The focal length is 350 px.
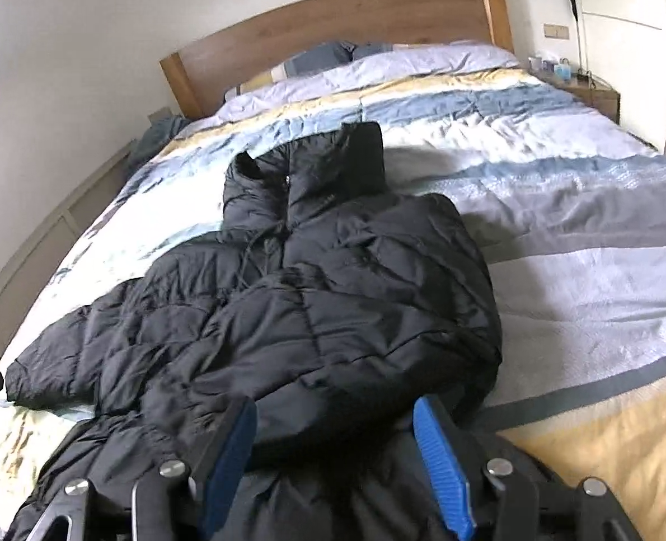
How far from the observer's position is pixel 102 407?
323 millimetres

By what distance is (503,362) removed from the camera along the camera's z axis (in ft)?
0.94

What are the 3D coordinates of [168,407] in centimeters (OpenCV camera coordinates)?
(-14.8, 11.8, 26.5)

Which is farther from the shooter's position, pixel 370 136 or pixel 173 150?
pixel 173 150

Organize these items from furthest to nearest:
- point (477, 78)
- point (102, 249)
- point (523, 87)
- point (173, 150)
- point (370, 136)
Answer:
point (173, 150)
point (477, 78)
point (523, 87)
point (102, 249)
point (370, 136)

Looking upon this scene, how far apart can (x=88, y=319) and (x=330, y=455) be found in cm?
50.9

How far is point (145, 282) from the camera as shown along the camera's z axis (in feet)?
1.59

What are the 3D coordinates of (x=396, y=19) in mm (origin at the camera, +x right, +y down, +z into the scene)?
(308, -1282, 1375)

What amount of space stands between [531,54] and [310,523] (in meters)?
2.15

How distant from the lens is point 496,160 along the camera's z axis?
562 mm

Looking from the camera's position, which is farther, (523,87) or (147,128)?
(147,128)

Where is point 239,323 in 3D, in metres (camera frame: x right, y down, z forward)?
(-0.083, 0.045, 0.295)

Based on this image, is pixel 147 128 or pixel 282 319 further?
pixel 147 128

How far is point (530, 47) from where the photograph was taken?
137.2 centimetres

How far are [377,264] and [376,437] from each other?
0.15 meters

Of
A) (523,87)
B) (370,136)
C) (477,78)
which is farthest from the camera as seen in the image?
(477,78)

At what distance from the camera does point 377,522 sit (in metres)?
0.18

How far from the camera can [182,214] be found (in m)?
0.77

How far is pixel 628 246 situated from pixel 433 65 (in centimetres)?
120.7

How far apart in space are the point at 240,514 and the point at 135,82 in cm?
227.5

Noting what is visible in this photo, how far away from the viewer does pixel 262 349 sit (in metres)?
0.27

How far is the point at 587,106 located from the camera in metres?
0.73

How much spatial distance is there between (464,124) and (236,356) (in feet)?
2.44
